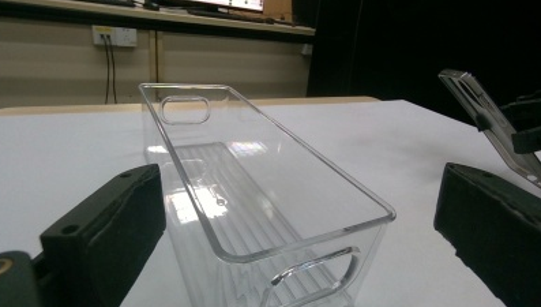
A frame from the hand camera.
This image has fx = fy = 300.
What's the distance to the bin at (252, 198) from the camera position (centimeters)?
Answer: 27.5 centimeters
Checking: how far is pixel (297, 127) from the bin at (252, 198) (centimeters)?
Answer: 21.8 centimeters
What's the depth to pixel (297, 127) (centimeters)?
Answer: 46.8 centimeters
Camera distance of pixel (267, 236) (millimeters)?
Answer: 232 millimeters
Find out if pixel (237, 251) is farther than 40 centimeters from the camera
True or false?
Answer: False
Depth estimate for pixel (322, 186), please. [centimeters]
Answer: 20.5 centimeters
